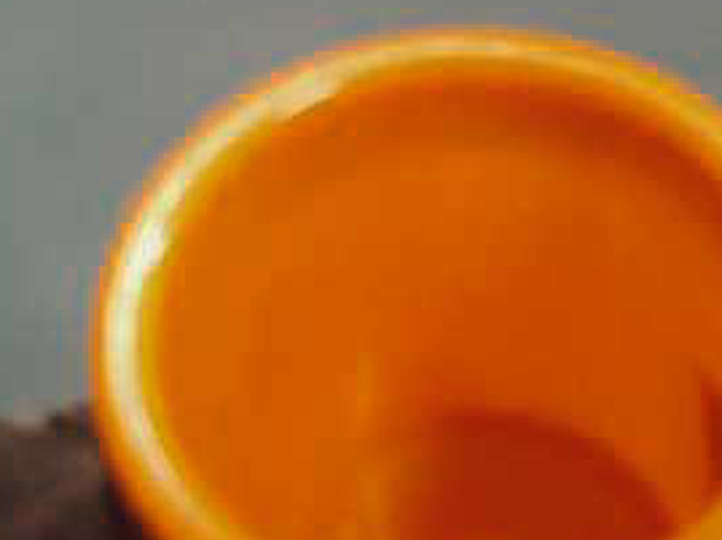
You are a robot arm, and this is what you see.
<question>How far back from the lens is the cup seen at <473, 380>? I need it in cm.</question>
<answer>15 cm or so.</answer>
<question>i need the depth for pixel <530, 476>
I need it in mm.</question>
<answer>The depth is 155 mm.</answer>
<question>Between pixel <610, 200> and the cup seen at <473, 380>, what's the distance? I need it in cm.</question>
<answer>Looks like 3 cm.</answer>
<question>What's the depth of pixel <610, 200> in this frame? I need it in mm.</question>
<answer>The camera is 132 mm from pixel <610, 200>.</answer>
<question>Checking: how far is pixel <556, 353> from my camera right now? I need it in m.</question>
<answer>Estimated at 0.15 m.</answer>
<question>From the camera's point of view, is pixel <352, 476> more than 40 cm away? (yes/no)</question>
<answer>no</answer>
